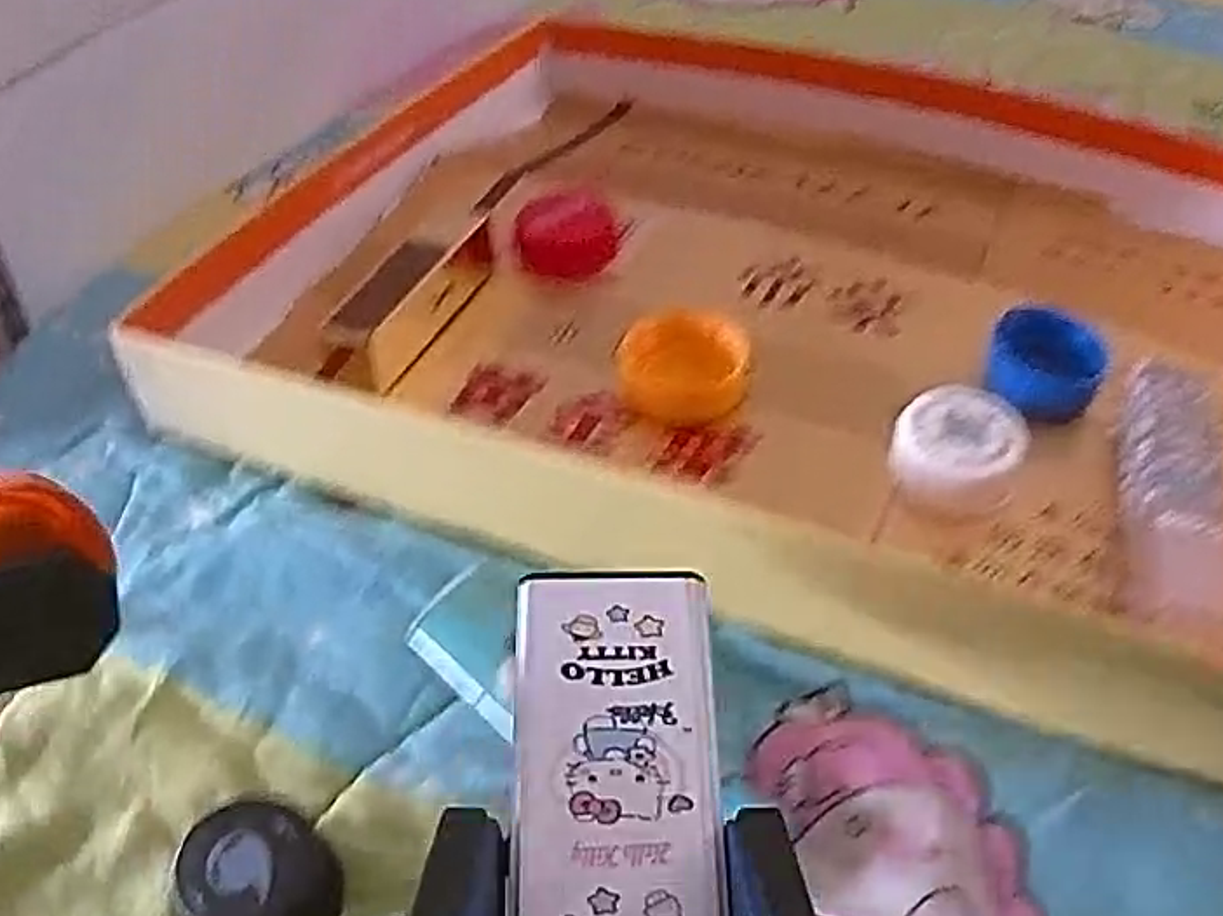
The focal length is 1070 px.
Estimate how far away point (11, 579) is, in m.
0.13
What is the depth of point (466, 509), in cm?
22.4
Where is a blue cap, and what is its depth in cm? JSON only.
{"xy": [1049, 363], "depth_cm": 25.5}
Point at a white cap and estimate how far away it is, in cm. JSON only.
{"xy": [957, 446], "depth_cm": 22.6}
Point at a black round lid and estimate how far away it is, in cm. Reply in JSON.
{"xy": [256, 882], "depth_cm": 16.7}
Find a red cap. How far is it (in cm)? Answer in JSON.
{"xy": [570, 232], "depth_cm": 28.8}
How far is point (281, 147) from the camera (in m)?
0.40
